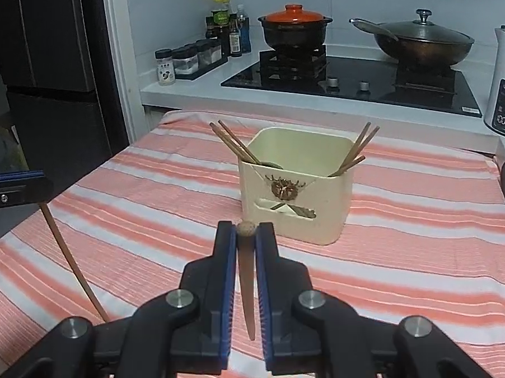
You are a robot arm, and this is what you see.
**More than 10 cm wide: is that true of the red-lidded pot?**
yes

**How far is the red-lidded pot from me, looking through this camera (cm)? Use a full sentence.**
From the viewpoint of this photo, the red-lidded pot is 100.4 cm away.

